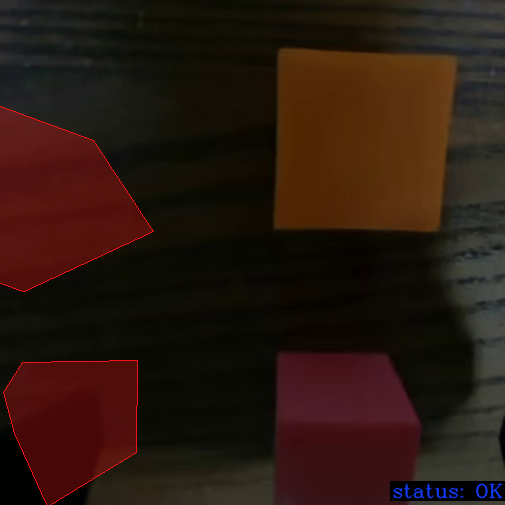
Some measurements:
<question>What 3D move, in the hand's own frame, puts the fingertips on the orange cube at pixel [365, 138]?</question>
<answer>right 1.0 cm, up 6.1 cm, back 0.3 cm</answer>
